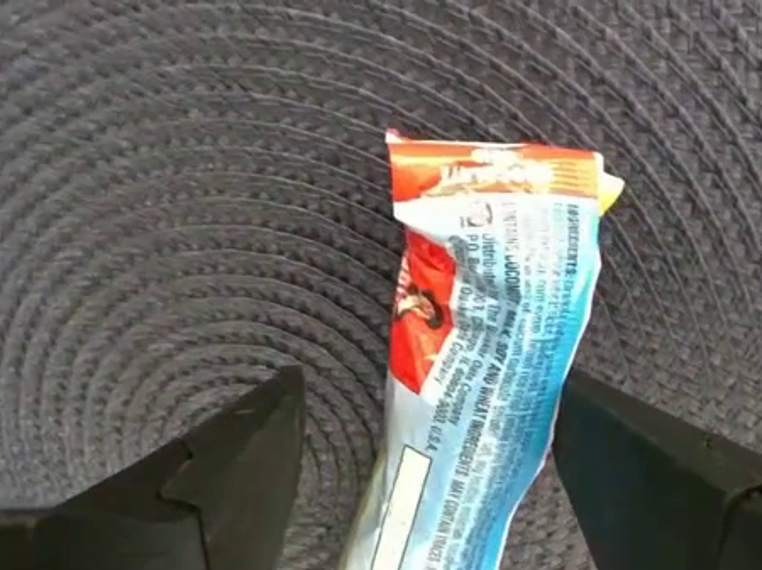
depth of the wrapper
Use centimetres. Don't use digits. Answer: nine centimetres
Horizontal and vertical move so the jaws point at the wrapper (centimetres)? Don't use digits. Answer: right one centimetre, up four centimetres
